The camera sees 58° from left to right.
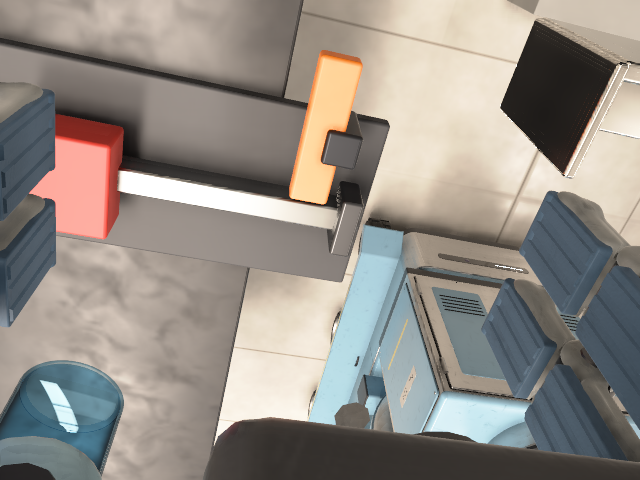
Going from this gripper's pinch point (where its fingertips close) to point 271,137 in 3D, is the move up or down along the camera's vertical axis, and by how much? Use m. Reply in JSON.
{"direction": "up", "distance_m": 0.053}

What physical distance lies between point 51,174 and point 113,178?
2.9 centimetres

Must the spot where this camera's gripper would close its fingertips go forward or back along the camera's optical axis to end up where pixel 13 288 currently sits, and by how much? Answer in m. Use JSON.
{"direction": "back", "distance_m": 0.025}

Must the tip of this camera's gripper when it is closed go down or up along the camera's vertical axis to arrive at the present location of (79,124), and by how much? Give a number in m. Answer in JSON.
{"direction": "up", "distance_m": 0.055}

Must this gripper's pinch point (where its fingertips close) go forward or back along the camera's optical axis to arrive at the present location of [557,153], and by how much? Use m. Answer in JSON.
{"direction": "forward", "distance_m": 0.101}

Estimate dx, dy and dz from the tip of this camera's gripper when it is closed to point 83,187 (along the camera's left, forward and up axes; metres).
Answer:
(0.113, 0.139, 0.023)

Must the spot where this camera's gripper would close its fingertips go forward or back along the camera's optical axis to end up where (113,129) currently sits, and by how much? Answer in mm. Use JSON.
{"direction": "forward", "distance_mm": 145}

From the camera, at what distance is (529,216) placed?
55.57 inches

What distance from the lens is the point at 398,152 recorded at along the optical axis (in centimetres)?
130.8

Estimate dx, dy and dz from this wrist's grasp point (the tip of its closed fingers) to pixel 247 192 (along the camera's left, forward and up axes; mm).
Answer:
(34, 165, 22)

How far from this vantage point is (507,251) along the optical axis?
135.0 cm

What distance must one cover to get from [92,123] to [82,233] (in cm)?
5.8

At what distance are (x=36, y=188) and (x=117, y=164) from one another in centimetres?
4.1

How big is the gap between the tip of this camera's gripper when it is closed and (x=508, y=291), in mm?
61

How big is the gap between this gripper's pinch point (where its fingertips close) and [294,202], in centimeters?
17.0

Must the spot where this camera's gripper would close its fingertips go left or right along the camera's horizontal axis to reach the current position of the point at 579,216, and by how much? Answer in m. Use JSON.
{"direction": "right", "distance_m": 0.067}

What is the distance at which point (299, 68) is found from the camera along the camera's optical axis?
1199 millimetres

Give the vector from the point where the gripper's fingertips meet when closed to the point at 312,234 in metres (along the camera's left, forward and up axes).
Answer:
(-0.001, 0.201, 0.000)

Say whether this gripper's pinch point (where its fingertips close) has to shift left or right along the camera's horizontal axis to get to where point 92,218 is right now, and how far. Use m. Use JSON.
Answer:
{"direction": "left", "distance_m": 0.112}

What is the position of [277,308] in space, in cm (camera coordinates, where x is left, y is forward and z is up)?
(11.3, 152.9, -18.3)
